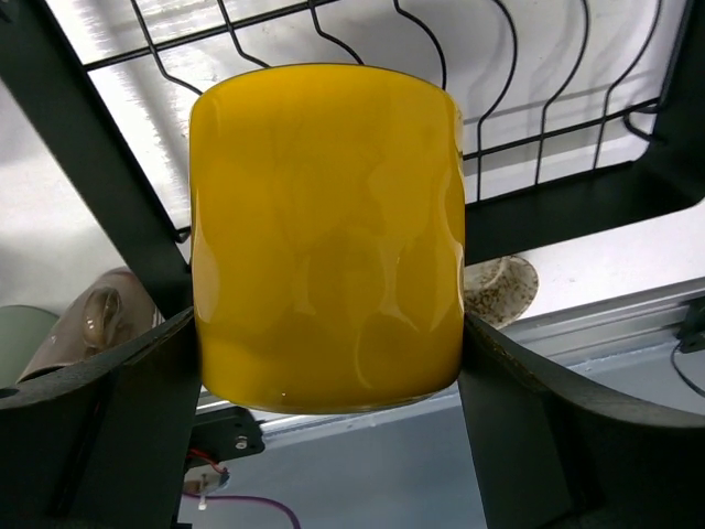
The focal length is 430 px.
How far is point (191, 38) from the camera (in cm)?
20.1
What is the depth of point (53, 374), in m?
0.082
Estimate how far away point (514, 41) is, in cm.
22.1
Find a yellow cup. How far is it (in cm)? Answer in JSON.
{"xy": [328, 198], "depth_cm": 10.1}
